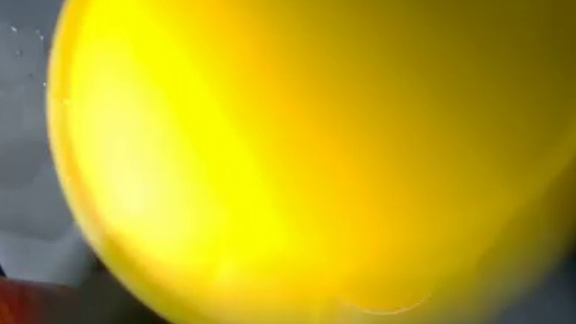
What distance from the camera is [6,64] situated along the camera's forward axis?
1.134 feet

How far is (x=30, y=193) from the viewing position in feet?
1.013

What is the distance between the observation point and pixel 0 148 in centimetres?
32.3

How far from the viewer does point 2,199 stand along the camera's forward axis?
31.1cm

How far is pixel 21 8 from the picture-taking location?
1.184 feet

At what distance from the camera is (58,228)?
0.979 feet

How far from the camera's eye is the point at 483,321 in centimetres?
23.8

